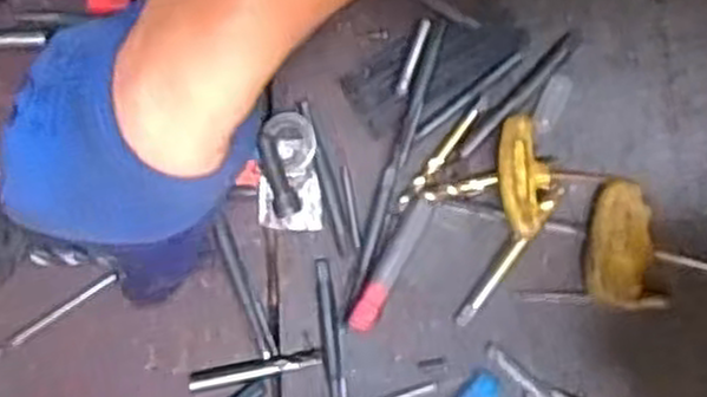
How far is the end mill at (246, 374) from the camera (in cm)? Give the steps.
Opposite edges: (188, 383), (321, 358)
Real span ≈ 6.3 cm
Span in the image = √((321 - 188)² + (383 - 358)²) = 135 px
Focal length ≈ 920 px
Depth = focal length · real span / span in the image = 920 · 6.3 / 135 = 42.9 cm
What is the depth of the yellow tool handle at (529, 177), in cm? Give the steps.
Opposite edges: (519, 114), (529, 239)
Real span ≈ 6.0 cm
Span in the image = √((529 - 519)² + (239 - 114)²) = 125 px
Depth = focal length · real span / span in the image = 920 · 6.0 / 125 = 44.2 cm
